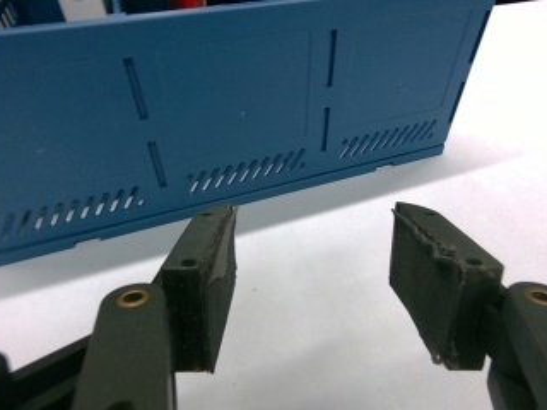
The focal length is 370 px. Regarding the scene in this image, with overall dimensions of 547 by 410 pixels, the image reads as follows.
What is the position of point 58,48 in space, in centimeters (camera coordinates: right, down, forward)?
(-7.2, -5.2, 12.5)

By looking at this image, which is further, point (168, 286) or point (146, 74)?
point (146, 74)

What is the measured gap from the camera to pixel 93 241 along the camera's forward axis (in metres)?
0.18

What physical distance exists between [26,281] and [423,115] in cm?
21.1

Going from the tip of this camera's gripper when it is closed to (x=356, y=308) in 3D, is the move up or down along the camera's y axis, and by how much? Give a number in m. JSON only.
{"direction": "down", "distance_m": 0.035}

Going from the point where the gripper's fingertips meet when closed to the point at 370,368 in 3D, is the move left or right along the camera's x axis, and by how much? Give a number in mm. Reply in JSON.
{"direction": "right", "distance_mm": 22}

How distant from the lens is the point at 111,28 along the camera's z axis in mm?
126

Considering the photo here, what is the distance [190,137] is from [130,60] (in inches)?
1.55

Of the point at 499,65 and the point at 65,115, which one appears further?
the point at 499,65

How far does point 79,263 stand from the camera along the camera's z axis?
169 millimetres

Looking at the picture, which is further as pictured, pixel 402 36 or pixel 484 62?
pixel 484 62

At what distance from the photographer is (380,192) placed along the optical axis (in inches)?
8.00

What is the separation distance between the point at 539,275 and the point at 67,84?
0.21 meters

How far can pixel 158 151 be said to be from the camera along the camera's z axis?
162 millimetres

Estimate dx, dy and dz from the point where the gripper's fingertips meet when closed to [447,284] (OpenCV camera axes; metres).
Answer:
(0.022, 0.008, -0.040)

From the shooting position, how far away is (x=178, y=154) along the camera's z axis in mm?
166

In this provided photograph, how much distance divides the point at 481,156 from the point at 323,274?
0.14 meters

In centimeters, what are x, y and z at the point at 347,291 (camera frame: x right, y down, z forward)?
(3.2, 3.7, 15.7)

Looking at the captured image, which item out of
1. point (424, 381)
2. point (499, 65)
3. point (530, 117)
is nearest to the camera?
point (424, 381)

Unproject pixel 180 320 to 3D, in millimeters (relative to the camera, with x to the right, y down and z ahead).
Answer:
(-18, 23, 74)

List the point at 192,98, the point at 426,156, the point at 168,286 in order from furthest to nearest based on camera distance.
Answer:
the point at 426,156
the point at 192,98
the point at 168,286

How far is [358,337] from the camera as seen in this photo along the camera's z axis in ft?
0.47

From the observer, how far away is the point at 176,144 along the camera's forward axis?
163 mm

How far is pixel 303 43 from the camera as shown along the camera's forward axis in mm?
152

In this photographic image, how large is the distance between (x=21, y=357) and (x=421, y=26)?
0.21m

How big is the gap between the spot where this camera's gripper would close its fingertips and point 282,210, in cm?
8.0

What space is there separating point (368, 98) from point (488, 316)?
136 millimetres
